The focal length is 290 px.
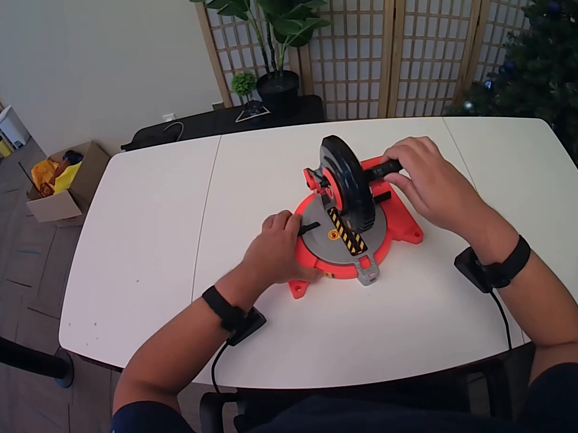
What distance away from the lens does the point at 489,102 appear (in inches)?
35.97

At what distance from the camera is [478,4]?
0.797 metres

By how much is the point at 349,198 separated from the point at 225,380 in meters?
0.374

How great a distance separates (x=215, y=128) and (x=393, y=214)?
96.9 centimetres

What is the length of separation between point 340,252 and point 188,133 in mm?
1075

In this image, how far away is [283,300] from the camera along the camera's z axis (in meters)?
0.490

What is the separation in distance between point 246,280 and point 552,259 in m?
0.610

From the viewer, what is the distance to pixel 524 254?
0.255 meters

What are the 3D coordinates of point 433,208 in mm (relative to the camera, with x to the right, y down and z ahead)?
(163, -7, 297)

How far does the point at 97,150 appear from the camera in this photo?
4.813 ft

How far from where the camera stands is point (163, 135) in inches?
50.39

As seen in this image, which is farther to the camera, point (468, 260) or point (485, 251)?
point (468, 260)

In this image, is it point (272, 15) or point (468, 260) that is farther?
point (272, 15)

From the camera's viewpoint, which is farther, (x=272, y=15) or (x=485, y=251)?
(x=272, y=15)

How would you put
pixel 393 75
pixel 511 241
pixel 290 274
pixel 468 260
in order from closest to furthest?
pixel 511 241, pixel 468 260, pixel 290 274, pixel 393 75

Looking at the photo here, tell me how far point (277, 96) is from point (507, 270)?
3.630ft

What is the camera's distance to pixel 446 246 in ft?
1.574

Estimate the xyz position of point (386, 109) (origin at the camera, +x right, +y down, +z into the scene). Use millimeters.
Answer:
(479, -534, 1313)

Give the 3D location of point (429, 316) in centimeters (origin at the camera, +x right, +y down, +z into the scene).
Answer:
(23.4, 17.6, 43.3)

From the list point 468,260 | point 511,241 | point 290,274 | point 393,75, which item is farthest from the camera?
point 393,75

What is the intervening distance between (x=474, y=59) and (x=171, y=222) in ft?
4.890

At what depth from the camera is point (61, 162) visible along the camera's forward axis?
61.87 inches

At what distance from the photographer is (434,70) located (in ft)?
3.649
